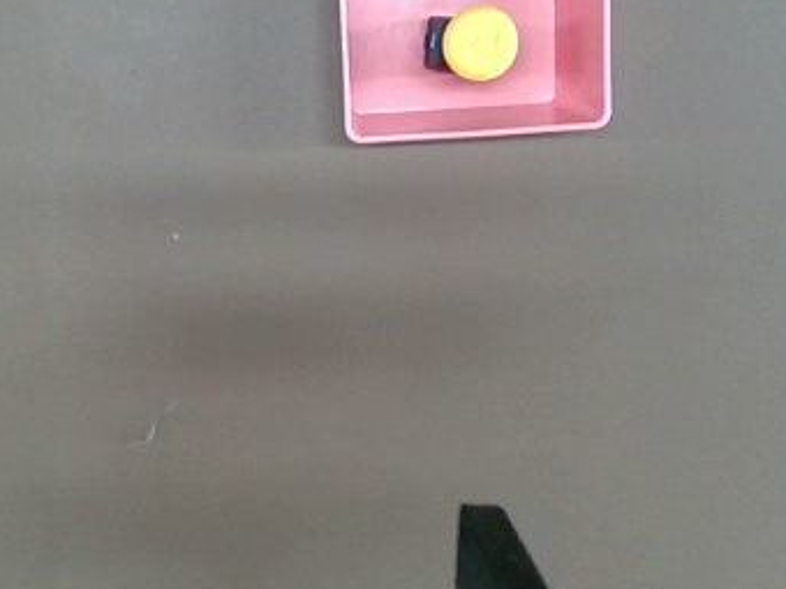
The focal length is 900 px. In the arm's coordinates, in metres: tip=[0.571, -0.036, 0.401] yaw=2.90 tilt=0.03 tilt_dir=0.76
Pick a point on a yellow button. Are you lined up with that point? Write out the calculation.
Yellow button: pixel (479, 42)
Going straight down, the gripper lands at: (251, 203)
Error right in the picture ≈ 0.124 m
Error up in the picture ≈ 0.096 m
Picture right, in the arm's axes = (cos(yaw), sin(yaw)) = (cos(2.90), sin(2.90)) = (-0.971, 0.239)
Picture up, in the arm's axes = (-sin(yaw), cos(yaw)) = (-0.239, -0.971)
Move = error right × picture right + error up × picture up = 0.124 × (-0.971, 0.239) + 0.096 × (-0.239, -0.971) = (-0.143, -0.064) m
Target = tip + move = (0.571, -0.036) + (-0.143, -0.064) = (0.428, -0.100) m
Length of the move = √((-0.143)² + (-0.064)²) = 0.157 m
Lined up (within 0.02 m)? 0.157 ≥ 0.02, so no
